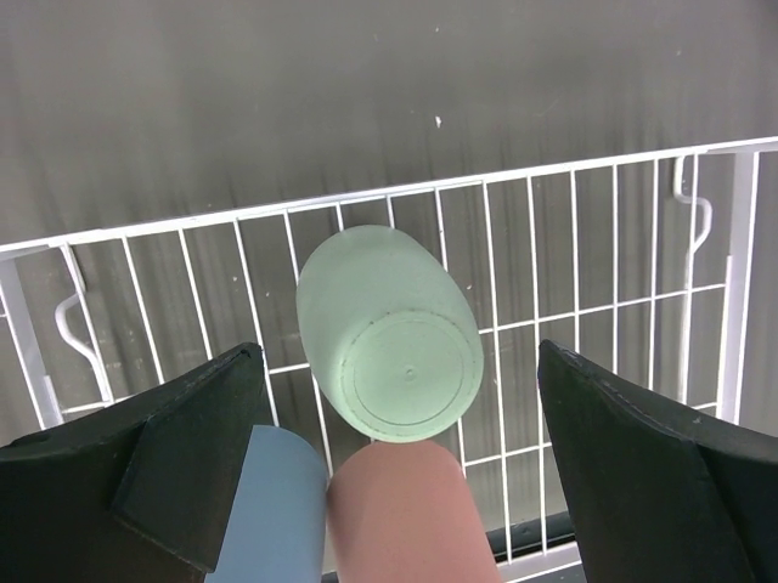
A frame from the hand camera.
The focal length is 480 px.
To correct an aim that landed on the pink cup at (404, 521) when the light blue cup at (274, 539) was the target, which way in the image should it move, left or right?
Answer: left
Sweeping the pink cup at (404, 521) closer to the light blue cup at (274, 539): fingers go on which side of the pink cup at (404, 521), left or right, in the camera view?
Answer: right
